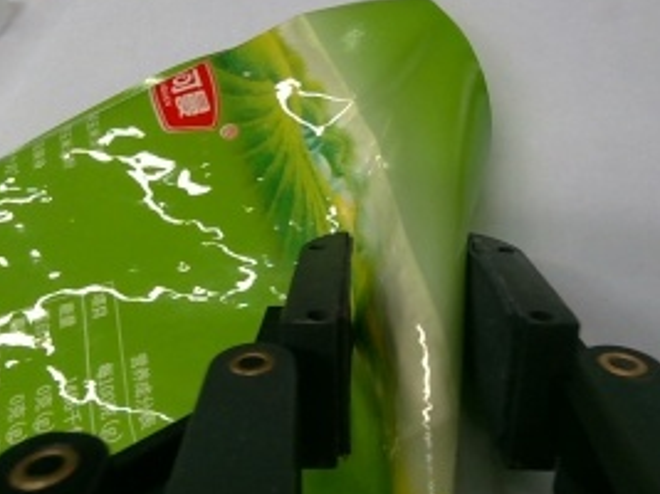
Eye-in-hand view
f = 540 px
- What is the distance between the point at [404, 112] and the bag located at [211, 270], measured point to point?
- Approximately 0.053 m.
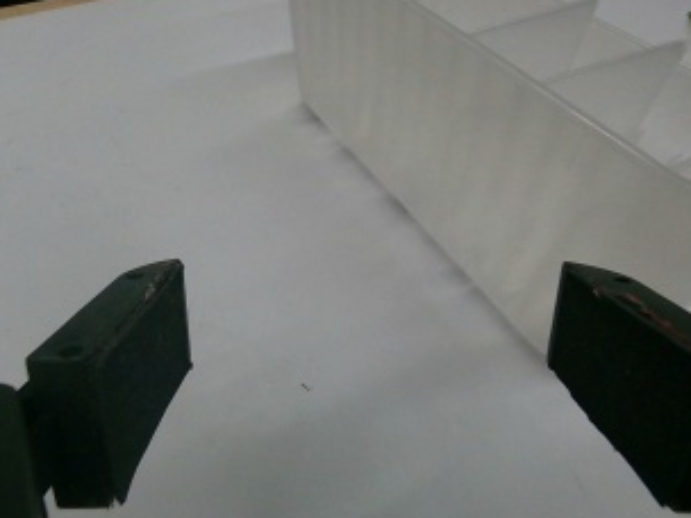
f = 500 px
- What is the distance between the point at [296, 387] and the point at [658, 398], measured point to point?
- Approximately 0.120 m.
